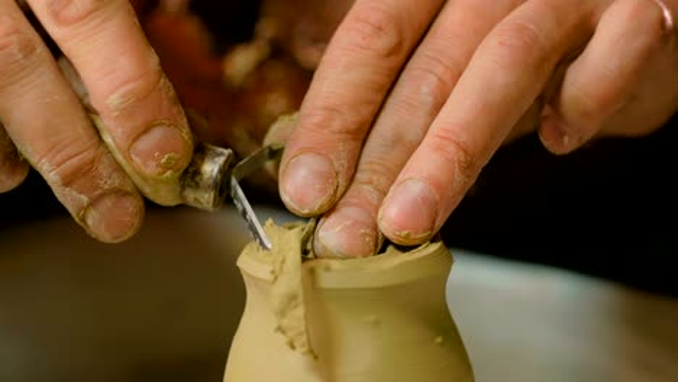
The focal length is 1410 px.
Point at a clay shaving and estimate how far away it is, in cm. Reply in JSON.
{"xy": [289, 285], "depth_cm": 34.5}
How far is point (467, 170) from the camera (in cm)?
36.2
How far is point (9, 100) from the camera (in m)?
0.371
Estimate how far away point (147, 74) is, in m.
0.367
